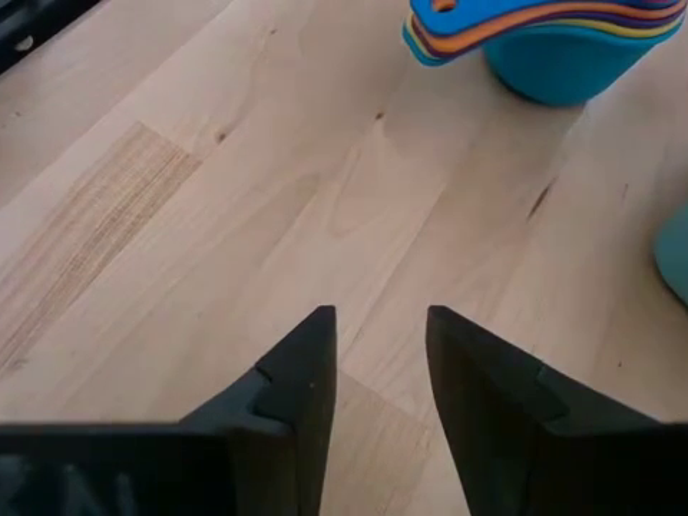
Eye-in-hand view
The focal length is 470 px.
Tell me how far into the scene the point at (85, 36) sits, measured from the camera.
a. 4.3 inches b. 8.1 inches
b
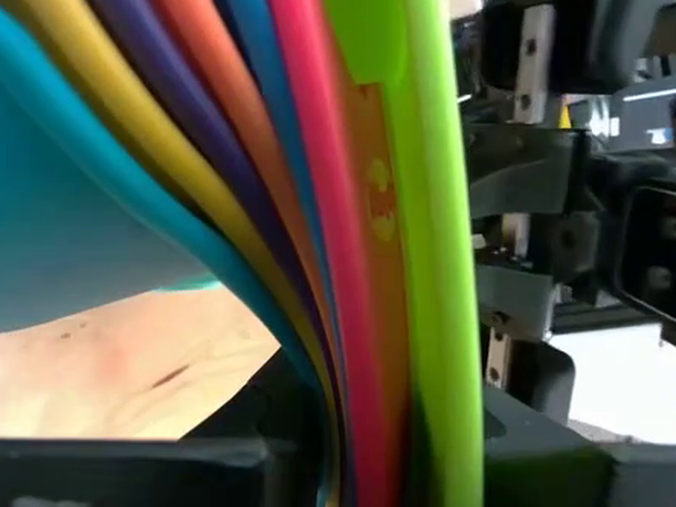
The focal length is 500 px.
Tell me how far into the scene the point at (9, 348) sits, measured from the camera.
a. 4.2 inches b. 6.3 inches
b
